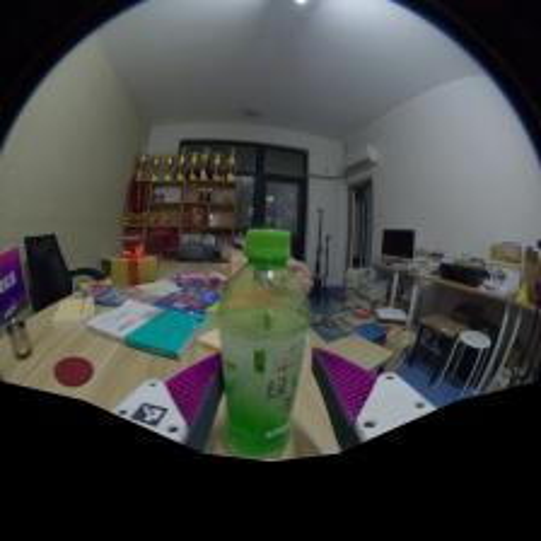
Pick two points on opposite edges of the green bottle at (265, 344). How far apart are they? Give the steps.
Real size: about 4.5 cm
Opposite edges: (220, 344), (305, 344)
Apparent size = 305 - 220 = 85 px
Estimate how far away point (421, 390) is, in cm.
106.3
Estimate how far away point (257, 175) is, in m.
3.314
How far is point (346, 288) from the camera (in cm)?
233.5
